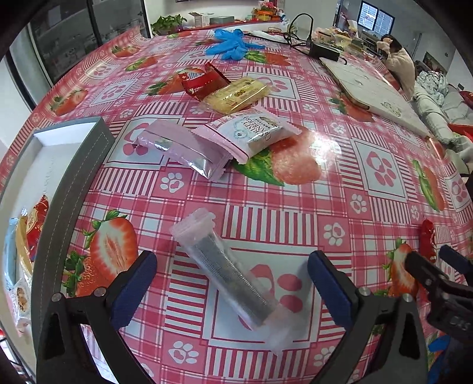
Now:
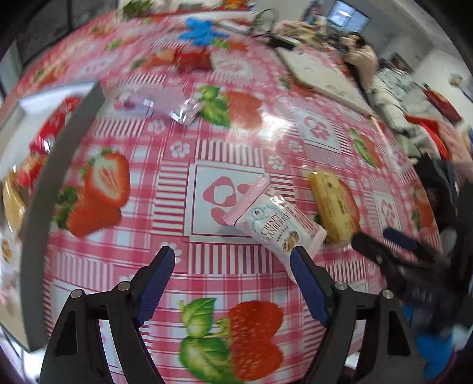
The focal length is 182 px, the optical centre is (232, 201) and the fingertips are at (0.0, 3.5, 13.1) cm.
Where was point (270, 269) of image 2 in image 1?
[302, 373]
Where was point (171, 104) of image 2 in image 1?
[192, 149]
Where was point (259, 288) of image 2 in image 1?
out of view
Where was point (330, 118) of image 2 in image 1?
[392, 149]
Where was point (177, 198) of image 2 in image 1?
[196, 293]
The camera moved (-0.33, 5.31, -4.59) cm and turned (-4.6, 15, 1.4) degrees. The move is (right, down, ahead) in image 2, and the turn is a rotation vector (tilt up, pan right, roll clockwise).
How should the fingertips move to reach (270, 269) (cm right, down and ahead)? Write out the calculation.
In image 1: (302, 373)
Lens distortion: too large to triangulate
Depth ≈ 14.0 cm
Right of the camera ≈ 3.1 cm
Down from the camera ≈ 5.5 cm
From the fingertips = (right, down, depth) − fingertips = (3.1, 5.5, 14.0) − (0.0, 3.5, 13.1) = (3.1, 2.0, 0.9) cm
Is that point where the fingertips would close? no
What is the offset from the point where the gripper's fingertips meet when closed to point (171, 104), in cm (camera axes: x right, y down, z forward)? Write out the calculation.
In image 1: (192, 149)
Lens distortion: too large to triangulate
Depth ≈ 16.3 cm
Right of the camera ≈ -6.3 cm
Down from the camera ≈ -10.1 cm
From the fingertips = (right, down, depth) − fingertips = (-6.3, -10.1, 16.3) − (0.0, 3.5, 13.1) = (-6.3, -13.6, 3.2) cm
Is that point where the fingertips would close? no
